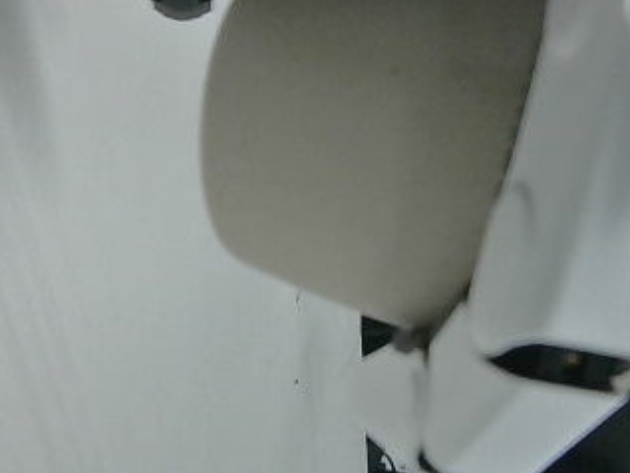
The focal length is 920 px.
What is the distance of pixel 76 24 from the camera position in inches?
12.74

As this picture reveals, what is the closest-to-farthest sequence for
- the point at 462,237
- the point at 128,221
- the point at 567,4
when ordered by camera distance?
the point at 567,4
the point at 462,237
the point at 128,221

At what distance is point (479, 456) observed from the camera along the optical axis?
10.4 centimetres

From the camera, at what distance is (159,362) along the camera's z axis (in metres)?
0.430

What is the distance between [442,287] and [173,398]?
360mm

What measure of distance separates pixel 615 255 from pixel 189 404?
0.406 meters

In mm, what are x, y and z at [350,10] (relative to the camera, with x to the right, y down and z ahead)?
(4, -28, 110)

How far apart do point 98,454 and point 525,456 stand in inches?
12.38

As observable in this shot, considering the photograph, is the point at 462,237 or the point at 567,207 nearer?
the point at 567,207

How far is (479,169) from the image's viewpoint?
0.343 feet

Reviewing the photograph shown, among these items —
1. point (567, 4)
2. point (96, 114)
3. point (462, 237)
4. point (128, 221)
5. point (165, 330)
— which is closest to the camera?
point (567, 4)

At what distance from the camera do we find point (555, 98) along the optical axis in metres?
0.082

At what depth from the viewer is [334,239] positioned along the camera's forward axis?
116 mm

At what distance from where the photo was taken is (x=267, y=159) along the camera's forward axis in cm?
11.6

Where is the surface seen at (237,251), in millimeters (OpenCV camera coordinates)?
(-11, 2, 127)

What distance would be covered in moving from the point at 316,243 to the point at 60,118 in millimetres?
229

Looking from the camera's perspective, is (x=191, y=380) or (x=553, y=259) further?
(x=191, y=380)

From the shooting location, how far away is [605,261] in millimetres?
83

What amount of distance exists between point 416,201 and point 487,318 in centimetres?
2.1

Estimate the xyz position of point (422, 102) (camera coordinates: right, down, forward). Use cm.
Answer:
(1.3, -1.6, 10.6)

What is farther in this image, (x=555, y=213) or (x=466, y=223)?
(x=466, y=223)

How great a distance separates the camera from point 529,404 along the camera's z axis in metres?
0.094
